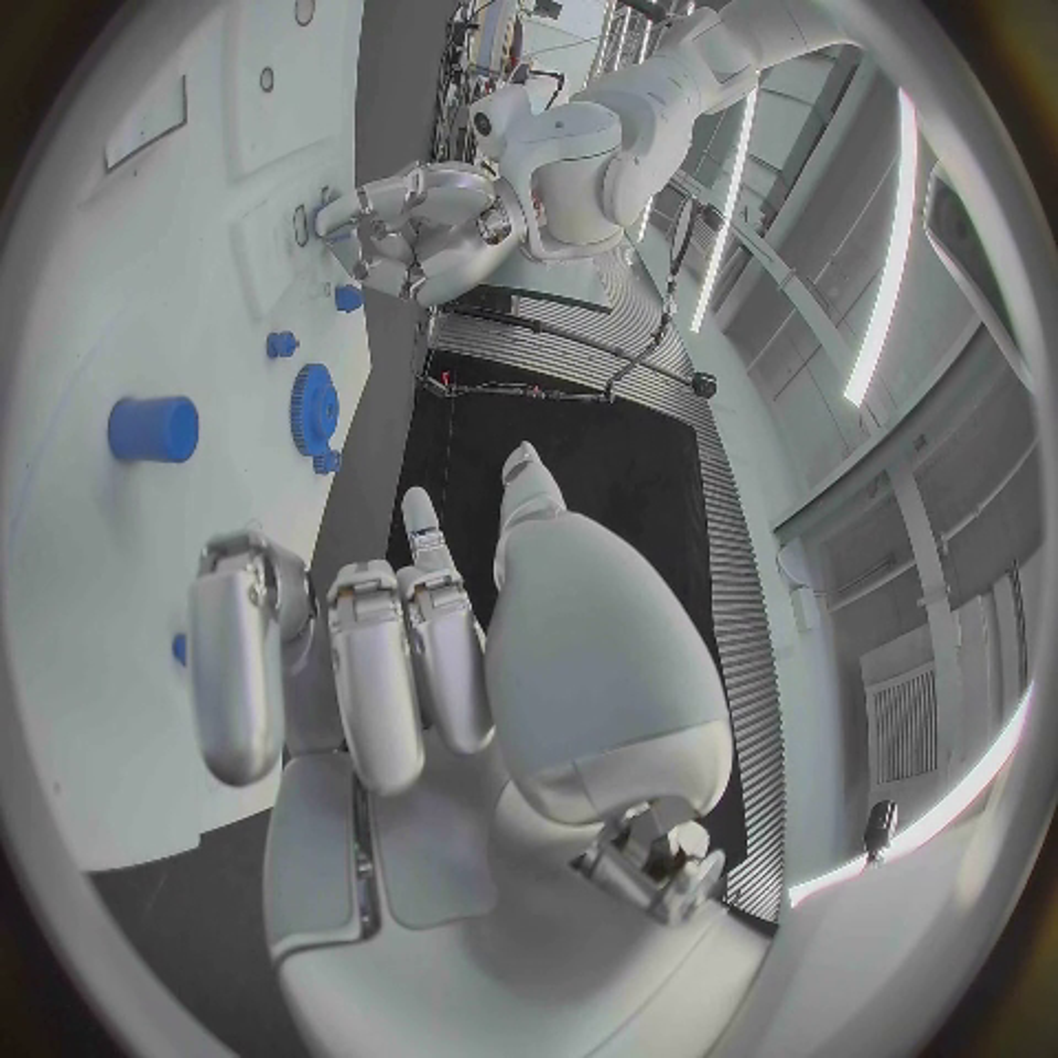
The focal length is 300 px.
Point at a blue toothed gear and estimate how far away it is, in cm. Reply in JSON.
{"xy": [314, 402], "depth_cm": 19.1}
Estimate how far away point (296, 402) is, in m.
0.176
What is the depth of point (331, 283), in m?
0.196
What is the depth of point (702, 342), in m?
2.220
